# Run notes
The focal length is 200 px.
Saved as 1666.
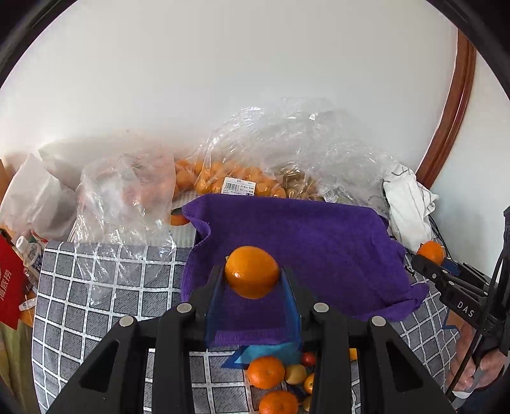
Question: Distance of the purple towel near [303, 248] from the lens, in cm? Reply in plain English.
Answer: 29.4 cm.

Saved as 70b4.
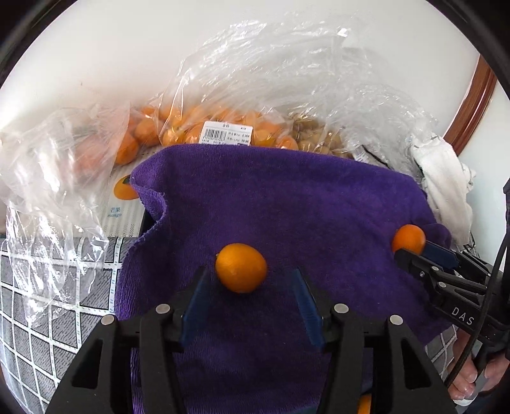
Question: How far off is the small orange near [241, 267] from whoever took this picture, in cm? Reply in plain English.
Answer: The camera is 11.9 cm from the small orange near [241, 267].

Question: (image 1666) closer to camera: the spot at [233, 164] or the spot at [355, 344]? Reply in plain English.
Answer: Closer: the spot at [355, 344]

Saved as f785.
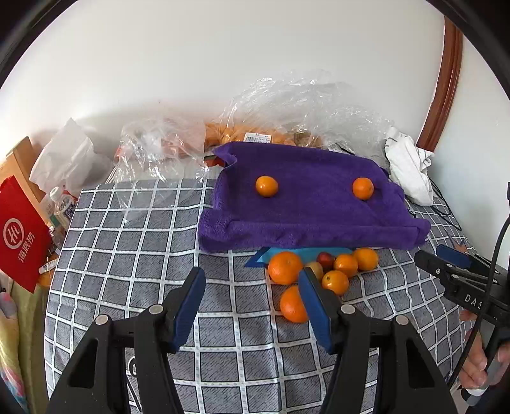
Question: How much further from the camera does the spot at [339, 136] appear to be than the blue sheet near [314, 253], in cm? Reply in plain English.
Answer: 14.6 cm, approximately.

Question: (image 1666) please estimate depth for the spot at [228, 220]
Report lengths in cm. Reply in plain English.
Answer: Estimated at 30.0 cm.

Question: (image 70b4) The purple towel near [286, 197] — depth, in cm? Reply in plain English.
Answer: 19.0 cm from the camera.

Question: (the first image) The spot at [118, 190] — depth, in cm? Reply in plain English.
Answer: The camera is 24.4 cm from the spot at [118, 190].

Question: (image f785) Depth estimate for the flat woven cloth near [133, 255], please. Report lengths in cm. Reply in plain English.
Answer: I'd estimate 22.5 cm.

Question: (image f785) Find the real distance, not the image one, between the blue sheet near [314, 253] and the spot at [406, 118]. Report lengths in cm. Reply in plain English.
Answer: Looks like 61.6 cm.

